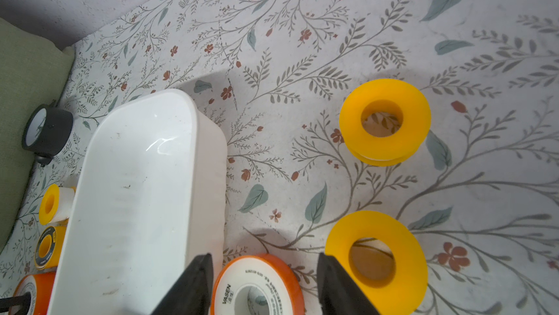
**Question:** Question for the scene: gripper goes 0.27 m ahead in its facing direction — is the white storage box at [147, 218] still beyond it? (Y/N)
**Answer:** N.

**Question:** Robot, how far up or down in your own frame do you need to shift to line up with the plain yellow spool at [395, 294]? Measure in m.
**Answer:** Looks like 0.043 m down.

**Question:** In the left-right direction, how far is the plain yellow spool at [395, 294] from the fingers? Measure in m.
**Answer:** About 0.077 m right.

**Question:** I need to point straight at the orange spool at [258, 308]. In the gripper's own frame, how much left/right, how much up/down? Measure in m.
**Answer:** Shift 0.005 m left and 0.113 m down.

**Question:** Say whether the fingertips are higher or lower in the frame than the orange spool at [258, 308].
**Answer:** The fingertips are higher in the frame.

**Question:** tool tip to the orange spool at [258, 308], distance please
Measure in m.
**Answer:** It measures 0.122 m.

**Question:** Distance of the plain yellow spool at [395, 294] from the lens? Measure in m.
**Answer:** Roughly 0.129 m.

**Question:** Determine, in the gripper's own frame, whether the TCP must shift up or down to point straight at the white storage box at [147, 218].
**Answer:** Go down.

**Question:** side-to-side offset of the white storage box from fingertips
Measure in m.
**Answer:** Close to 0.144 m left.

